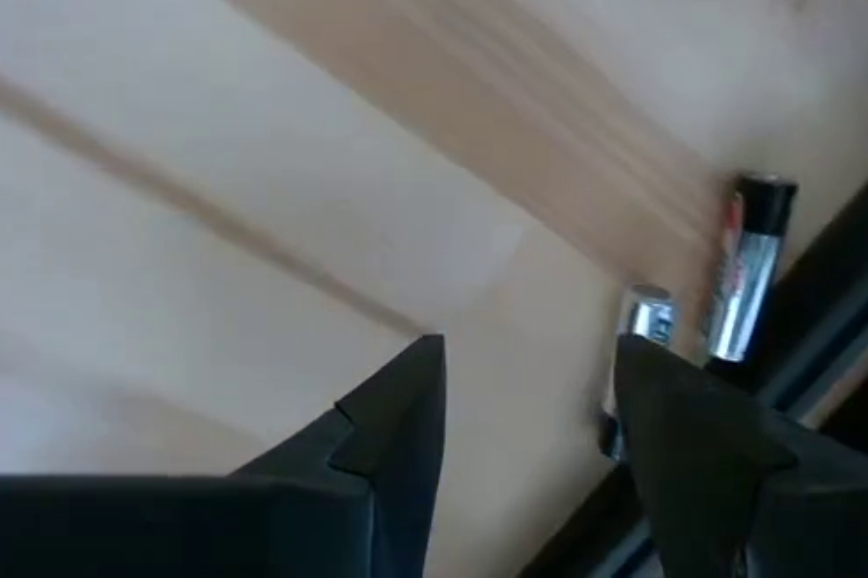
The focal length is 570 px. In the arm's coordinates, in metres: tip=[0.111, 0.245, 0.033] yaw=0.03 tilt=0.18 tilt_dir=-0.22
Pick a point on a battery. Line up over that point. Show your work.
Battery: at (761, 200)
Spot straight below the gripper: (490, 277)
Offset right in the picture ≈ 0.066 m
Offset up in the picture ≈ 0.020 m
Picture right, in the arm's axes = (cos(yaw), sin(yaw)) = (cos(0.03), sin(0.03)) = (1.000, 0.030)
Picture up, in the arm's axes = (-sin(yaw), cos(yaw)) = (-0.030, 1.000)
Move = offset right × picture right + offset up × picture up = 0.066 × (1.000, 0.030) + 0.020 × (-0.030, 1.000) = (0.065, 0.022) m
Target = tip + move = (0.111, 0.245) + (0.065, 0.022) = (0.176, 0.267) m
Length of the move = √(0.065² + 0.022²) = 0.069 m
Lined up already (within 0.02 m)? 0.069 ≥ 0.02, so no
